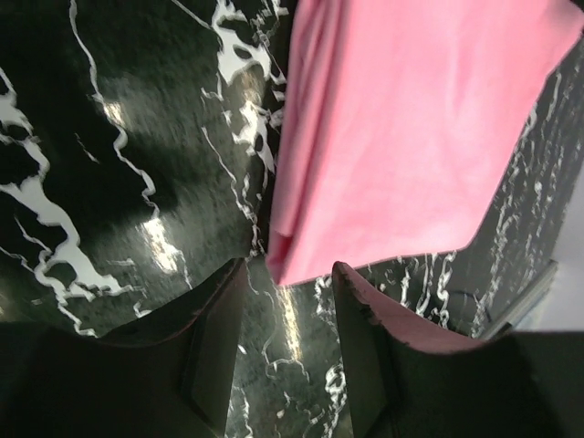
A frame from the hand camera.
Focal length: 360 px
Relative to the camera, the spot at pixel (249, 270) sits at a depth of 211 mm.
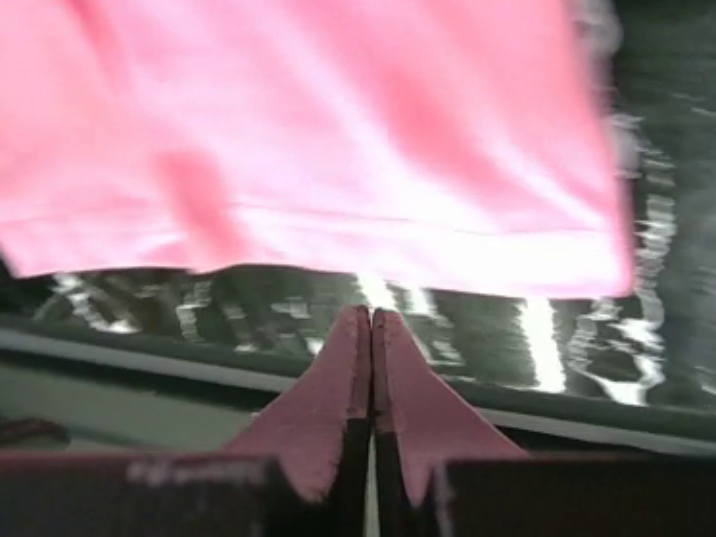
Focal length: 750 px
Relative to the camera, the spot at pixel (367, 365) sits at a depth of 114 mm.
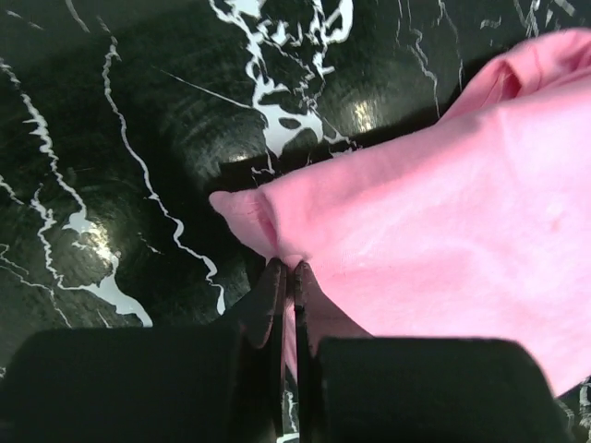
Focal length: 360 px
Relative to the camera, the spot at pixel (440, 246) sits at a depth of 172 mm.
